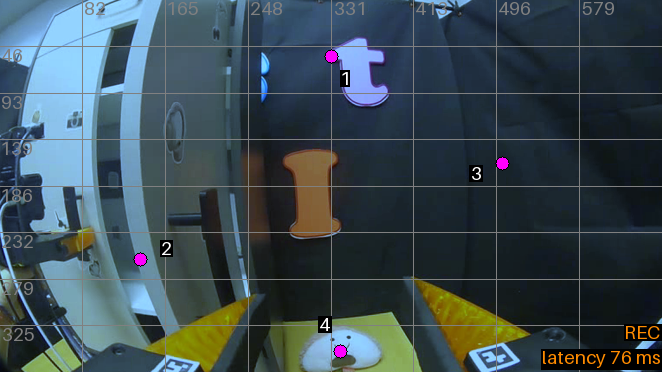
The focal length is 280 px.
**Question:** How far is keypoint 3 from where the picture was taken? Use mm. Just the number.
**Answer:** 806

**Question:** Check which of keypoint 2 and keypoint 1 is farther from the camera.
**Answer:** keypoint 1

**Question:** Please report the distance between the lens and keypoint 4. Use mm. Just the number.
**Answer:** 569

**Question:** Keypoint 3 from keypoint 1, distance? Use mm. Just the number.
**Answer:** 706

